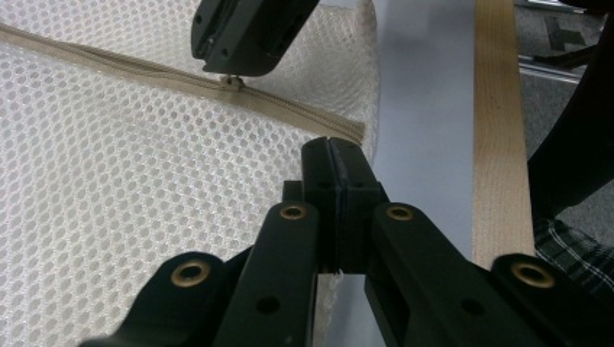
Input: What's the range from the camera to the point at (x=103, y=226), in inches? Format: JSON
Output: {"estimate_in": 4.0}
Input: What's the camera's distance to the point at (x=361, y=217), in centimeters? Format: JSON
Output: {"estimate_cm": 6.8}
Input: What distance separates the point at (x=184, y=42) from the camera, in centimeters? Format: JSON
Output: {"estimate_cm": 14.0}
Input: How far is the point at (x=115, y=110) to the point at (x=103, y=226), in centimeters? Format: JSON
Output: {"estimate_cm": 4.5}
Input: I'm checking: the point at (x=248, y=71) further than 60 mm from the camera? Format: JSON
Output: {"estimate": true}
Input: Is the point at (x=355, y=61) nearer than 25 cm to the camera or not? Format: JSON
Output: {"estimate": true}
